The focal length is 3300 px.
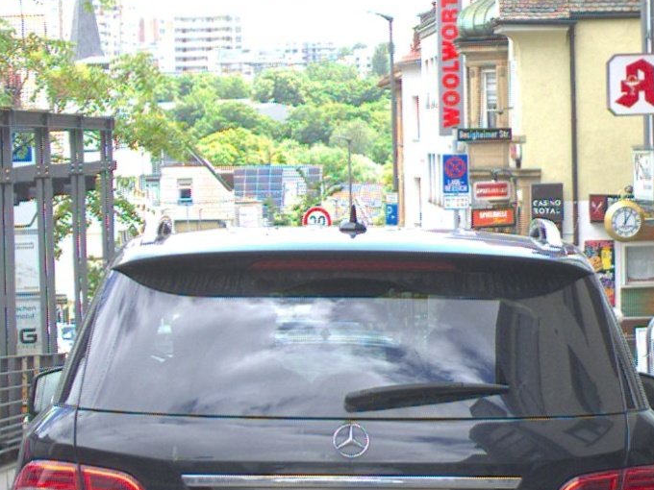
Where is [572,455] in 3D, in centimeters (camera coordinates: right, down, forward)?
(60, 51, 804)

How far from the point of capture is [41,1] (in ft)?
118

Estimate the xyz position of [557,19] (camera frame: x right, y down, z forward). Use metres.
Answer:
(4.82, -4.68, 69.11)

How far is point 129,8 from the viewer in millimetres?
36878

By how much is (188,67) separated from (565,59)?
3197 centimetres

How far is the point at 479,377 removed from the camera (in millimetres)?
8155

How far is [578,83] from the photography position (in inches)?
2740

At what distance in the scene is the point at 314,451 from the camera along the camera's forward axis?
26.4ft

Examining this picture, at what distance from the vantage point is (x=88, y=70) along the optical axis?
34.8m

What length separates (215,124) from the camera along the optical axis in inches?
1448

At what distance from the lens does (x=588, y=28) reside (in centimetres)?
6922

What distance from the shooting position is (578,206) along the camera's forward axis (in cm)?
6937

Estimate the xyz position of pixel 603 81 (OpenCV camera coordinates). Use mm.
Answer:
(5837, -3445, 69579)
